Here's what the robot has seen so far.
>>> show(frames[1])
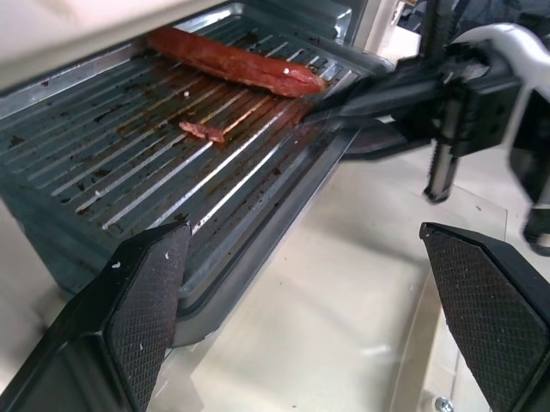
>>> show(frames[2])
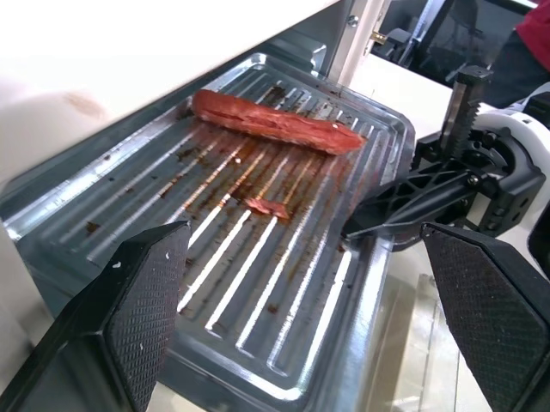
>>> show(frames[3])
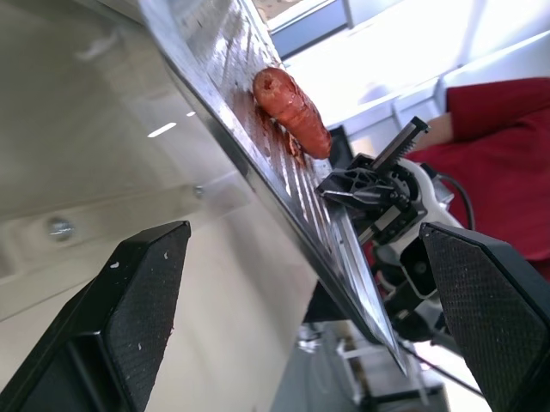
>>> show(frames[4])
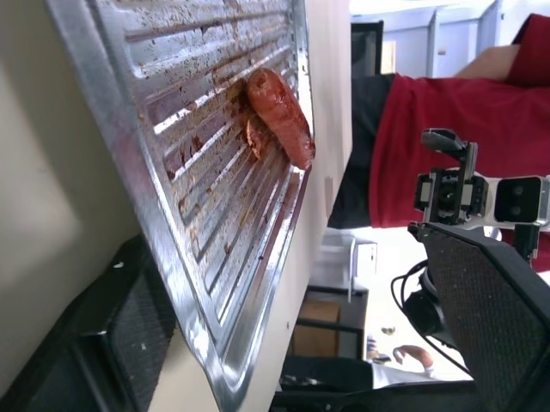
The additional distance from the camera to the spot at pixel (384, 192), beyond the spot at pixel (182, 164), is 67.9 centimeters.
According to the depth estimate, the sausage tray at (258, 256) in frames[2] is 16.3 centimeters from the camera.
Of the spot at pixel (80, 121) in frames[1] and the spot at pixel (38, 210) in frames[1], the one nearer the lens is the spot at pixel (38, 210) in frames[1].
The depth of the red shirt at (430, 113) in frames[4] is 77.7 centimeters.
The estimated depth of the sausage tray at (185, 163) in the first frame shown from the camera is 17.1 centimeters.
